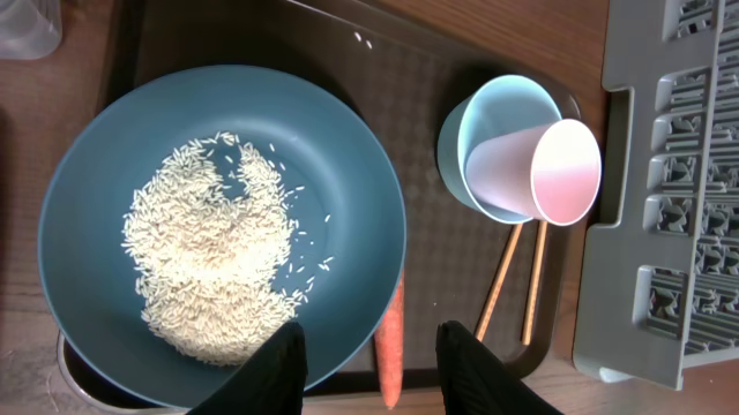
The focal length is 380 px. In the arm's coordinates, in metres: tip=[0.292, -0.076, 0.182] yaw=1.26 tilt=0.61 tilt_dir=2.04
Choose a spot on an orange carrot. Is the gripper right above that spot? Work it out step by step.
Orange carrot: at (388, 334)
Going straight down, the gripper lands at: (253, 247)
Offset right in the image ≈ 0.093 m
Offset up in the image ≈ -0.069 m
Image right, in the arm's axes = (cos(yaw), sin(yaw)) = (cos(1.26), sin(1.26)) = (0.306, 0.952)
Image up, in the arm's axes = (-sin(yaw), cos(yaw)) = (-0.952, 0.306)
Move = offset right × image right + offset up × image up = 0.093 × (0.306, 0.952) + (-0.069) × (-0.952, 0.306) = (0.094, 0.067) m
Target = tip + move = (0.292, -0.076) + (0.094, 0.067) = (0.386, -0.009) m
Distance to move = √(0.094² + 0.067²) = 0.115 m
Lined up (within 0.02 m)? 0.115 ≥ 0.02, so no
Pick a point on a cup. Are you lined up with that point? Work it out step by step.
Cup: at (529, 178)
Going straight down, the gripper lands at: (253, 247)
Offset right in the image ≈ 0.167 m
Offset up in the image ≈ 0.048 m
Image right, in the arm's axes = (cos(yaw), sin(yaw)) = (cos(1.26), sin(1.26)) = (0.306, 0.952)
Image up, in the arm's axes = (-sin(yaw), cos(yaw)) = (-0.952, 0.306)
Move = offset right × image right + offset up × image up = 0.167 × (0.306, 0.952) + 0.048 × (-0.952, 0.306) = (0.005, 0.174) m
Target = tip + move = (0.292, -0.076) + (0.005, 0.174) = (0.297, 0.098) m
Distance to move = √(0.005² + 0.174²) = 0.174 m
Lined up (within 0.02 m)? 0.174 ≥ 0.02, so no
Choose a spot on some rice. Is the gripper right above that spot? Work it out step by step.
Rice: at (203, 280)
Going straight down, the gripper lands at: (253, 247)
Offset right in the image ≈ -0.032 m
Offset up in the image ≈ -0.021 m
Image right, in the arm's axes = (cos(yaw), sin(yaw)) = (cos(1.26), sin(1.26)) = (0.306, 0.952)
Image up, in the arm's axes = (-sin(yaw), cos(yaw)) = (-0.952, 0.306)
Move = offset right × image right + offset up × image up = -0.032 × (0.306, 0.952) + (-0.021) × (-0.952, 0.306) = (0.010, -0.037) m
Target = tip + move = (0.292, -0.076) + (0.010, -0.037) = (0.302, -0.113) m
Distance to move = √(0.010² + (-0.037)²) = 0.038 m
Lined up (within 0.02 m)? 0.038 ≥ 0.02, so no
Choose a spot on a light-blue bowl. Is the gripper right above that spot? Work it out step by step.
Light-blue bowl: at (512, 105)
Going straight down, the gripper lands at: (253, 247)
Offset right in the image ≈ 0.210 m
Offset up in the image ≈ 0.114 m
Image right, in the arm's axes = (cos(yaw), sin(yaw)) = (cos(1.26), sin(1.26)) = (0.306, 0.952)
Image up, in the arm's axes = (-sin(yaw), cos(yaw)) = (-0.952, 0.306)
Move = offset right × image right + offset up × image up = 0.210 × (0.306, 0.952) + 0.114 × (-0.952, 0.306) = (-0.044, 0.235) m
Target = tip + move = (0.292, -0.076) + (-0.044, 0.235) = (0.248, 0.159) m
Distance to move = √((-0.044)² + 0.235²) = 0.239 m
Lined up (within 0.02 m)? 0.239 ≥ 0.02, so no
